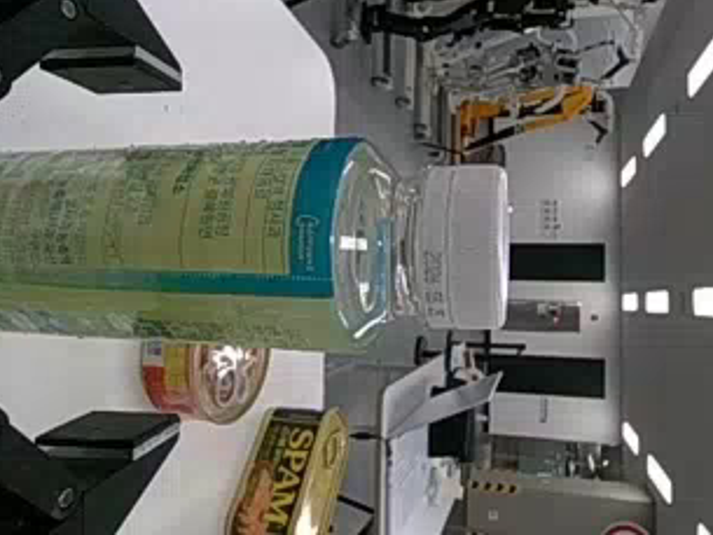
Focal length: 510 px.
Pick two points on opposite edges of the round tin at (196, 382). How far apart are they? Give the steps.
Real size ≈ 6.8 cm
Edges: (140, 381), (264, 385)
Size in the image = √((264 - 140)² + (385 - 381)²) = 124 px
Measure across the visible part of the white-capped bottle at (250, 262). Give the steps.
Real size ≈ 4.9 cm
Edges: (250, 146), (250, 346)
Size in the image = 346 - 146 = 200 px
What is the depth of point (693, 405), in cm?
533.4
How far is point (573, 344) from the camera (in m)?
8.996
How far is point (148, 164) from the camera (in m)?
0.123
